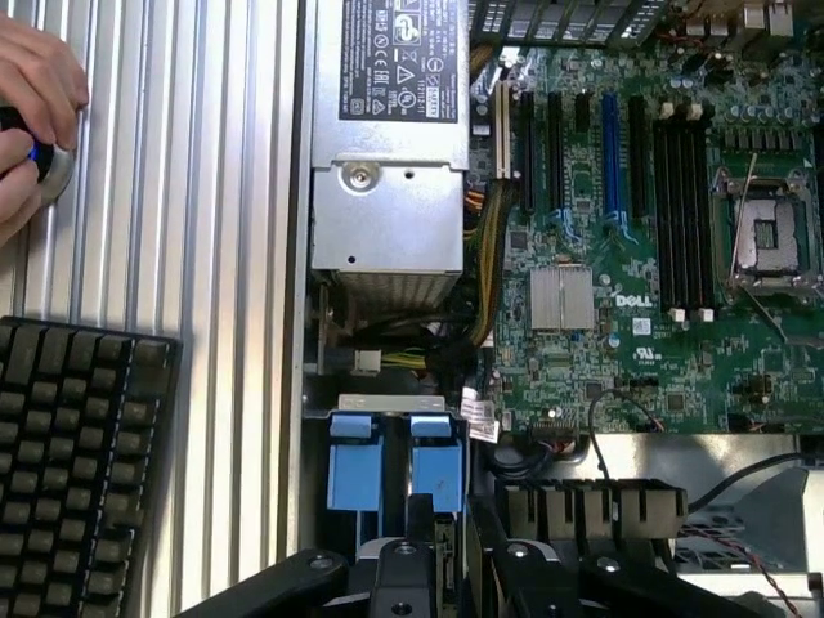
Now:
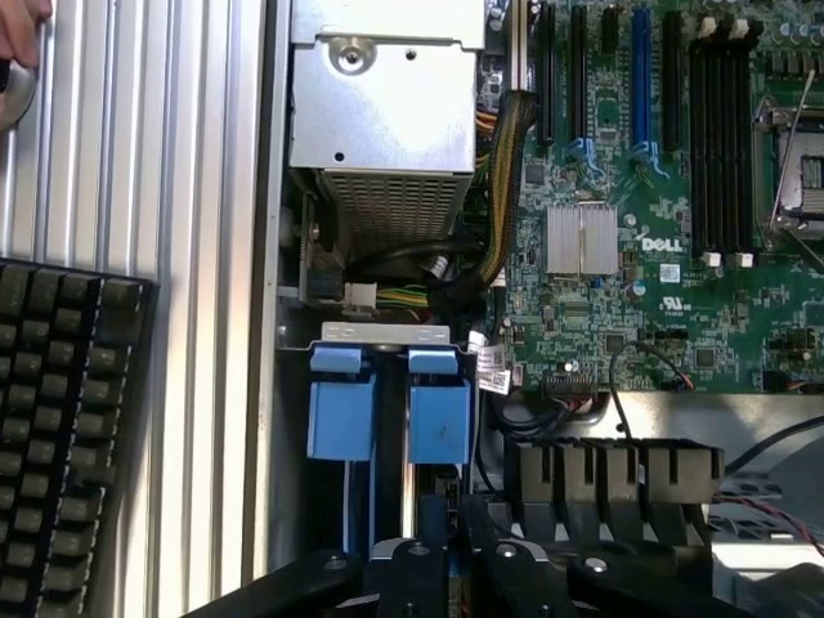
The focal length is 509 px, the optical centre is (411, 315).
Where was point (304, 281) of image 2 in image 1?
[322, 357]
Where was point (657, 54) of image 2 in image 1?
[624, 132]
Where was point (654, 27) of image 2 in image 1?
[621, 108]
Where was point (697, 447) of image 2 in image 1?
[664, 488]
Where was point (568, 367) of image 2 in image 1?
[552, 413]
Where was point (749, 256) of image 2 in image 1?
[710, 312]
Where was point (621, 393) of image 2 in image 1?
[600, 436]
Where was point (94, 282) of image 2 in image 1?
[126, 343]
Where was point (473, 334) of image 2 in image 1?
[466, 389]
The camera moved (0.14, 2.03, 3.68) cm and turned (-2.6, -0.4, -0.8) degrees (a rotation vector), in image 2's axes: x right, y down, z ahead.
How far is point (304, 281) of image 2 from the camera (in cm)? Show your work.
Match in image 1: (322, 357)
Lens distortion: small
Corrected for the turn = (322, 357) rotated by (2.6, 0.4, 0.8) degrees = (325, 333)
Shift in y = 333 - 281 = 52 px
Pixels from centre = 333 - 315 = 18 px
Depth = (focal length × move down - pixels from centre × move ahead) / shift = (509 × 2.03 - 18 × 3.68) / 52 = (1033.27 - 66.24) / 52 = 967.03 / 52 = 18.6 cm
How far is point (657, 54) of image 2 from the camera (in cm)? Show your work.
Match in image 1: (624, 132)
Lens distortion: small
Corrected for the turn = (624, 132) rotated by (2.6, 0.4, 0.8) degrees = (635, 108)
Shift in y = 108 - 54 = 54 px
Pixels from centre = 108 - 315 = -207 px
Depth = (focal length × move down - pixels from centre × move ahead) / shift = (509 × 2.03 - (-207) × 3.68) / 54 = (1033.27 - (-761.76)) / 54 = 1795.03 / 54 = 33.2 cm
